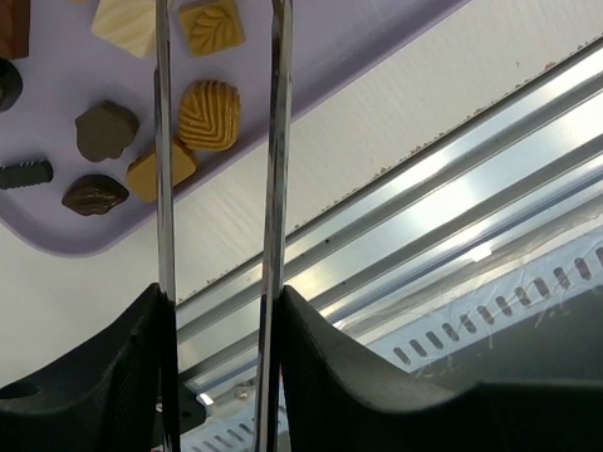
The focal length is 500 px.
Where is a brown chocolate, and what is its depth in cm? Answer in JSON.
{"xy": [94, 193], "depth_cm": 24.0}
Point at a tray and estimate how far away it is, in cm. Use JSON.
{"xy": [364, 4], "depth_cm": 19.9}
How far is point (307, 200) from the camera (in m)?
0.251
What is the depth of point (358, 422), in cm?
5.4
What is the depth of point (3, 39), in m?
0.195
